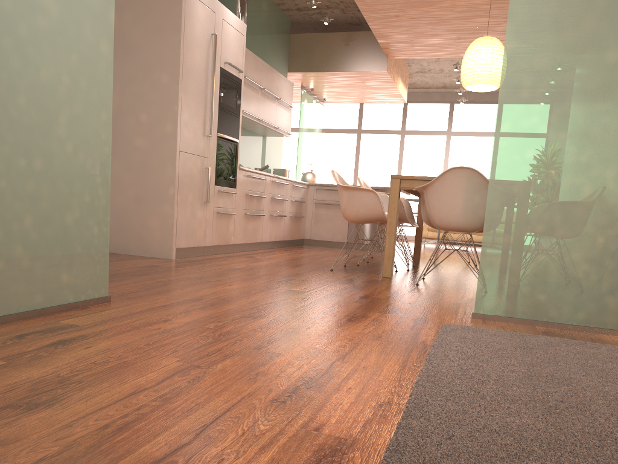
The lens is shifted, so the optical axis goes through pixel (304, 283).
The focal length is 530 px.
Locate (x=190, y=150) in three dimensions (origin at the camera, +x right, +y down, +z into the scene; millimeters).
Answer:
(-983, -1145, 4566)

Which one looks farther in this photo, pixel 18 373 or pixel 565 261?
pixel 565 261

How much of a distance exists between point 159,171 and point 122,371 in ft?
10.8

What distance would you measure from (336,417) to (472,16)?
239 inches

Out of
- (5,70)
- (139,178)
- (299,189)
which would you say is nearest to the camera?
(5,70)

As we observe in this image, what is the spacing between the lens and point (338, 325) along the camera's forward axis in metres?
2.29

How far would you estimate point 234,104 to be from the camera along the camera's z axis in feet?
17.3

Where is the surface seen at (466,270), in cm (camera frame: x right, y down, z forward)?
(164, -13, 544)

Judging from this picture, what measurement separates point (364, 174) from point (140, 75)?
8622 millimetres

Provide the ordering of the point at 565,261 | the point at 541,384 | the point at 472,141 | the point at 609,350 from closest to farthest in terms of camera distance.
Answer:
1. the point at 541,384
2. the point at 609,350
3. the point at 565,261
4. the point at 472,141

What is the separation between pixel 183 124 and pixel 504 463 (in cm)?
404

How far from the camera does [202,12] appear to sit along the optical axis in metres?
4.51

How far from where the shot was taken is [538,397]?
144cm

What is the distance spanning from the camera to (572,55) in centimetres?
245

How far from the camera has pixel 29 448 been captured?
3.23ft

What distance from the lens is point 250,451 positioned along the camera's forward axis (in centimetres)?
104

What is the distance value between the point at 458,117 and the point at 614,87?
994 cm

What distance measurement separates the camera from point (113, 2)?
89.2 inches

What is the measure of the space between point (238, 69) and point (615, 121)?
365 cm

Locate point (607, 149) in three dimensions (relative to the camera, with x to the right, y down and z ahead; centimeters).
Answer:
(139, -61, 244)

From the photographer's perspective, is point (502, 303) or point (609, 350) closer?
point (609, 350)

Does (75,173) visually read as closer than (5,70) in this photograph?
No

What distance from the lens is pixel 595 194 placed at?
8.12 feet
